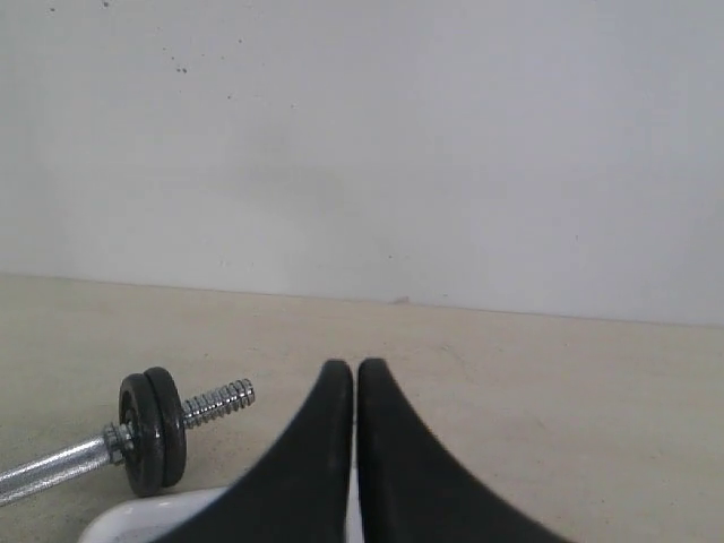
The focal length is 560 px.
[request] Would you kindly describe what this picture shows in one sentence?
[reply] A metal dumbbell bar with black weight plates lies on a beige surface beside a white object with a rounded corner, in front of a plain pale wall, with dark gripper fingers reaching in from the bottom.
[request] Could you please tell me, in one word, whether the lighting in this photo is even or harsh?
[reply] Even
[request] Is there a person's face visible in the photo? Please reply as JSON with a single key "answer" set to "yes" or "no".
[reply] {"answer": "no"}
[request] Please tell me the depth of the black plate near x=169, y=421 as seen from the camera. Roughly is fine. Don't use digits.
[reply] Sixteen inches
